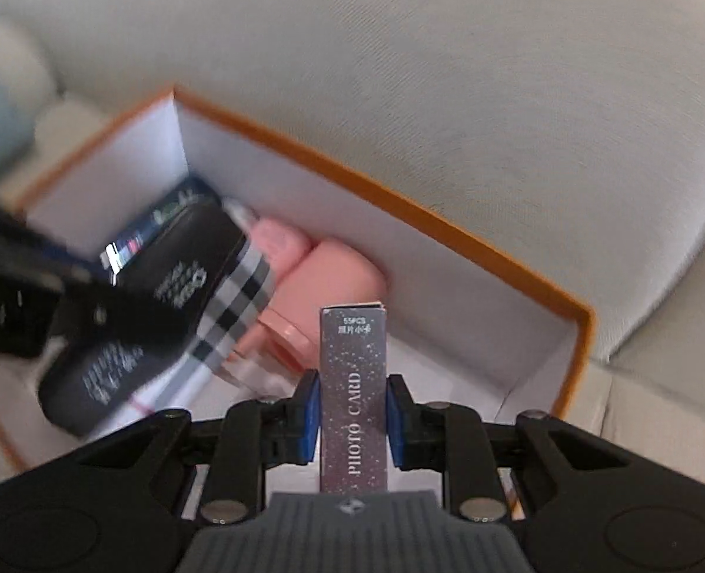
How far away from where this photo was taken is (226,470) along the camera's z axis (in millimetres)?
68

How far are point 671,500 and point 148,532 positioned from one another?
0.257 ft

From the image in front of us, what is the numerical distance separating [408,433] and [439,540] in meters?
0.04

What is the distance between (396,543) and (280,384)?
25.8 centimetres

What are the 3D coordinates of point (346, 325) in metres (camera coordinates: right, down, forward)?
(-0.002, 0.012, 0.133)

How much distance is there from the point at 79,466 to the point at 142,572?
0.095 feet

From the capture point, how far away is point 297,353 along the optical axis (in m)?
0.26

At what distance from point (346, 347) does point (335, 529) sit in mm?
79

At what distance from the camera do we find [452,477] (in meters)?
0.07

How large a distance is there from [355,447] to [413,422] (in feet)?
0.10

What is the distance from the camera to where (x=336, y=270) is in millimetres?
273

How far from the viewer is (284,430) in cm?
9.5

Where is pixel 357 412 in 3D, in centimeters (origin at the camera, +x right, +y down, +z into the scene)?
(0.1, 3.7, 12.5)

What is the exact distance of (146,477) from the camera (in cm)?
6.2

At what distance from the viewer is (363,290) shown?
0.920ft

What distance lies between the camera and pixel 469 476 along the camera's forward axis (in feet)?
0.22

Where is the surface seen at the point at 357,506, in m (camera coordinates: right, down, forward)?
(0.001, 0.032, 0.058)

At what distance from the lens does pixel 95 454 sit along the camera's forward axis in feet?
0.23
